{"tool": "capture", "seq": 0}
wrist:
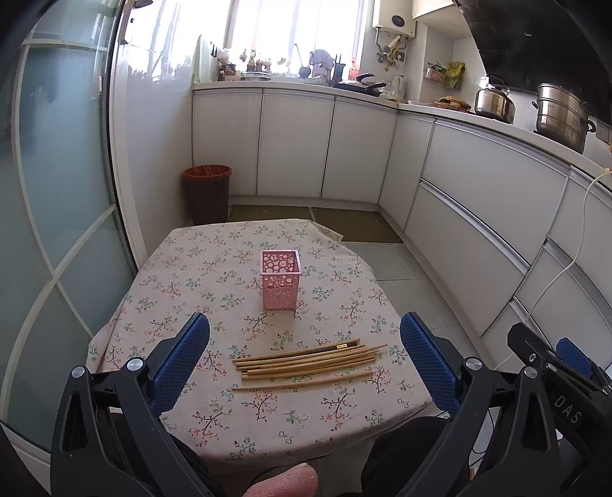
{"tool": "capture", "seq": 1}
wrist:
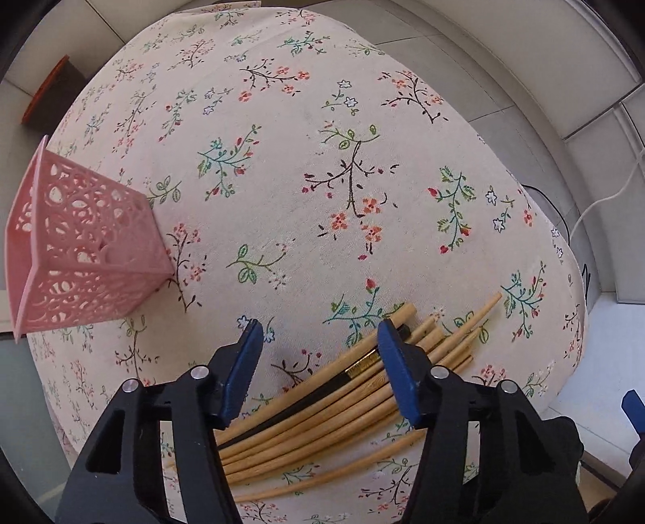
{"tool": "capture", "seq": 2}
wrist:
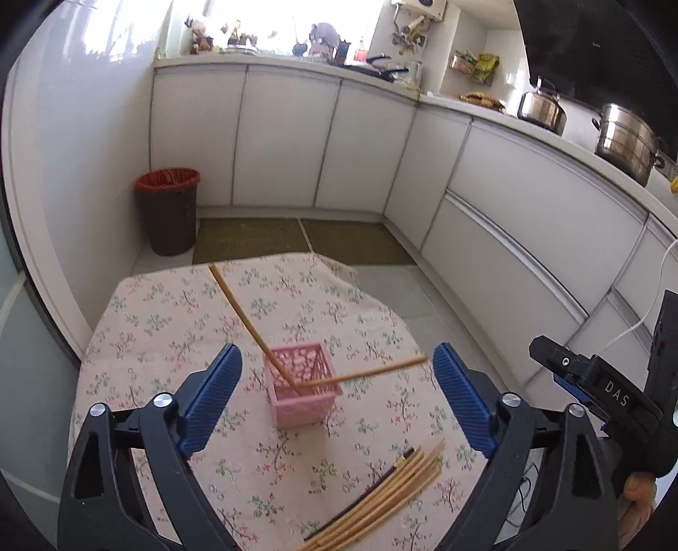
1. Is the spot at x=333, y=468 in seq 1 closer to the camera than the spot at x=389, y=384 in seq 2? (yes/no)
yes
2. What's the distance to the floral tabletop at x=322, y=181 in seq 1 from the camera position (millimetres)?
138 millimetres
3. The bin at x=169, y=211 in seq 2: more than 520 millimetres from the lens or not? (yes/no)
yes
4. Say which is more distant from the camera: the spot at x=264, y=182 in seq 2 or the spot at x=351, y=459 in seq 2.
the spot at x=264, y=182 in seq 2
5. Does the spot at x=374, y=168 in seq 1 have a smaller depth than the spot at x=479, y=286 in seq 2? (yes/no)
yes
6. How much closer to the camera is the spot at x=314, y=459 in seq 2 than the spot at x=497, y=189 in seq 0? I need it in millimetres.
306 millimetres
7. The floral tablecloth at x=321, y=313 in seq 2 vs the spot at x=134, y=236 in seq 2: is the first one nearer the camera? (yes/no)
yes
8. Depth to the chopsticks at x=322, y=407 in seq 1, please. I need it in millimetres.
125 millimetres
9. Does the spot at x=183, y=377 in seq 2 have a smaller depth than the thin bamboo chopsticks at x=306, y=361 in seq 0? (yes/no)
yes
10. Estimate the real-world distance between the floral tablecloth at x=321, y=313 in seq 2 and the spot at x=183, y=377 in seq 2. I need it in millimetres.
274 millimetres
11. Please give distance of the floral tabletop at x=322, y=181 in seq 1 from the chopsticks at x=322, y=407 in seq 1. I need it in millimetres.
130 millimetres
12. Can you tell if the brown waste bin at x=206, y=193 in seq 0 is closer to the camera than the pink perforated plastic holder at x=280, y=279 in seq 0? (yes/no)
no
